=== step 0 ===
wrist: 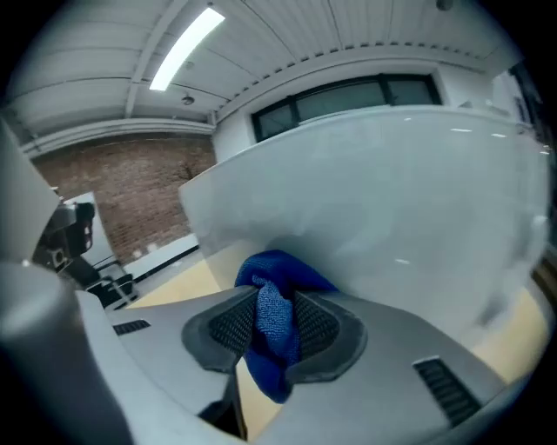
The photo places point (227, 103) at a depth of 219 centimetres.
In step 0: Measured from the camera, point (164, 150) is 198 centimetres away.
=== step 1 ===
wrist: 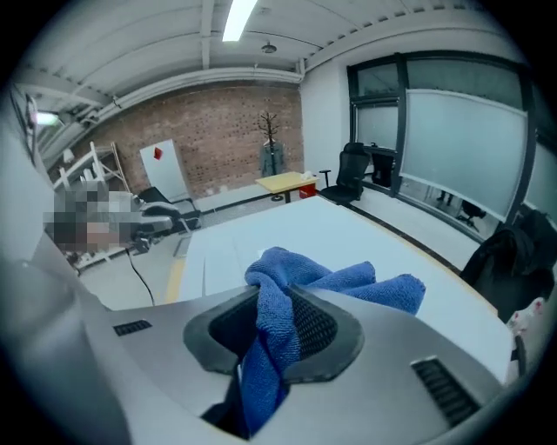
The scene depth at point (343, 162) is 188 centimetres.
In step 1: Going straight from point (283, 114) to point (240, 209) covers 230 centimetres.
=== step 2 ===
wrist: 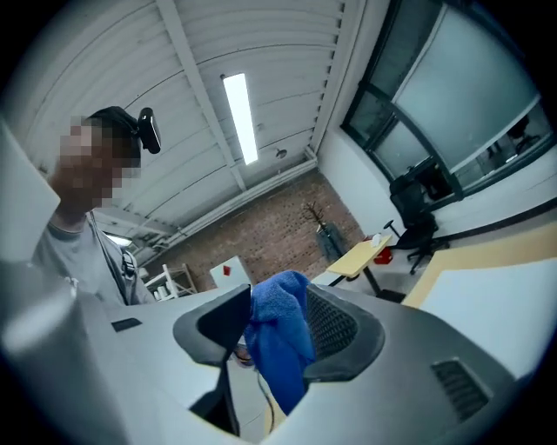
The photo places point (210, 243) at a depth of 277 centimetres.
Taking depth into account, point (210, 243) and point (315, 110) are 345 centimetres apart.
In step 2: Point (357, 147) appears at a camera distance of 204 centimetres.
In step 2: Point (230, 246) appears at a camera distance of 276 centimetres.
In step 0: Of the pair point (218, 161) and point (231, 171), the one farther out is point (218, 161).
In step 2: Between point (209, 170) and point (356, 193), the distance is 284 centimetres.
